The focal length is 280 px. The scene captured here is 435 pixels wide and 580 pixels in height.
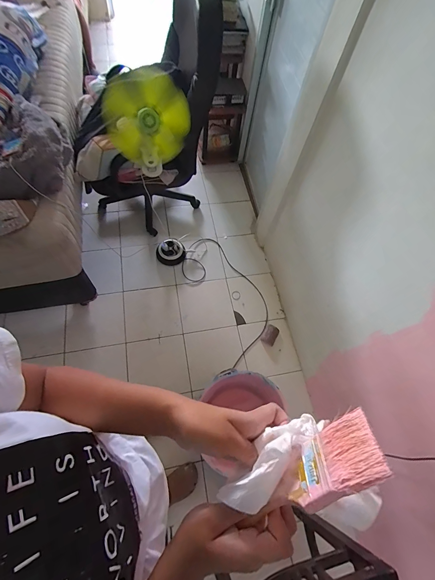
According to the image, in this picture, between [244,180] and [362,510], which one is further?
[244,180]

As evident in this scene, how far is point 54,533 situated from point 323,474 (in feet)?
0.743

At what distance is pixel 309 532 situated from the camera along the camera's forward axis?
3.359ft

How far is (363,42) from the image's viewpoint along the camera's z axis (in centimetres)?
83.6

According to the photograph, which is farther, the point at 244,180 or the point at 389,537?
the point at 244,180

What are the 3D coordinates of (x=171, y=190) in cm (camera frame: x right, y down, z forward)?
(-30.4, -66.2, 188.0)

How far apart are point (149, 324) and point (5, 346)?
1285 millimetres

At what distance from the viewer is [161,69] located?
4.184 feet

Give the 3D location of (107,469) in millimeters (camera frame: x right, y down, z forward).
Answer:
(-127, 207, 326)

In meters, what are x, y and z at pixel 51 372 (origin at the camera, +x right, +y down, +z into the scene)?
(-0.225, 0.112, 0.382)

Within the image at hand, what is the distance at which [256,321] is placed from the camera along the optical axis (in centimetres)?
162.7

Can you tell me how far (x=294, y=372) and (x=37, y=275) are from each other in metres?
1.292

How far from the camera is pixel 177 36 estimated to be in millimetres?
1252

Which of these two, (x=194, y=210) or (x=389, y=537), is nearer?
(x=389, y=537)

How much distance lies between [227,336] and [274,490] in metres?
1.305

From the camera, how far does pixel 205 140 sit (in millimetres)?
2056

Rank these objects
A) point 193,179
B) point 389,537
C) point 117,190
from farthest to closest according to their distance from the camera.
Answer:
point 193,179, point 117,190, point 389,537

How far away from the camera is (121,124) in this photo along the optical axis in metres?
1.253

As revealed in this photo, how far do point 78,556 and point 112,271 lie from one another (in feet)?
5.023

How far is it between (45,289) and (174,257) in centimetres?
70.9

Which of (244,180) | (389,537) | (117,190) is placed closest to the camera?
(389,537)

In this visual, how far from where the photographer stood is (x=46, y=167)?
1005mm

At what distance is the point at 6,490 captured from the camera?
208 mm
